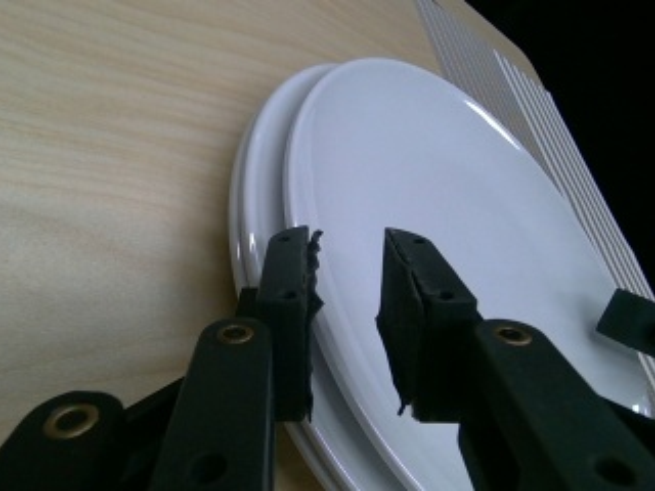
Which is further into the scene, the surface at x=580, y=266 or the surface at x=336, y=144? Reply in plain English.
The surface at x=580, y=266, I'd say.
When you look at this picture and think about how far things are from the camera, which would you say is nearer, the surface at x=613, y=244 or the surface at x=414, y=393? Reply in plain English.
The surface at x=414, y=393 is closer.
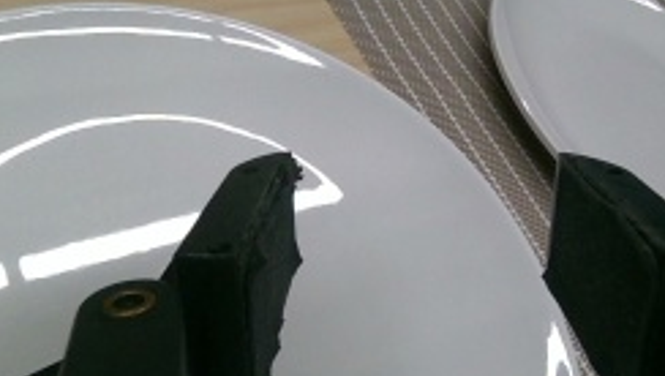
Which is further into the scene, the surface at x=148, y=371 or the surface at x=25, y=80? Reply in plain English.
The surface at x=25, y=80, I'd say.
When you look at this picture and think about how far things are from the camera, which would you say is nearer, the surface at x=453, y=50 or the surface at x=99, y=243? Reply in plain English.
The surface at x=99, y=243 is closer.
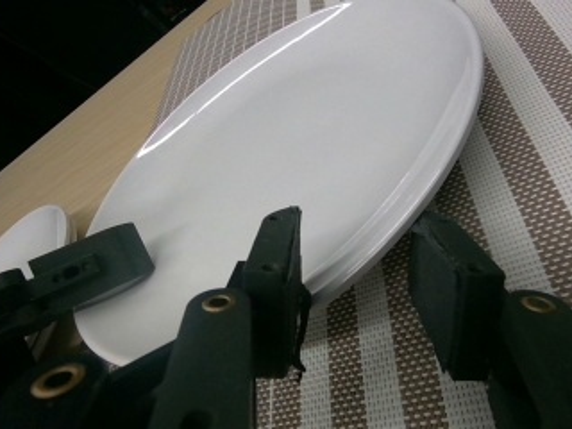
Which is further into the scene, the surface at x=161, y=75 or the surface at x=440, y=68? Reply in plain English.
The surface at x=161, y=75, I'd say.
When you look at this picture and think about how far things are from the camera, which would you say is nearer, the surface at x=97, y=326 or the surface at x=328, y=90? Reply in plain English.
The surface at x=97, y=326 is closer.
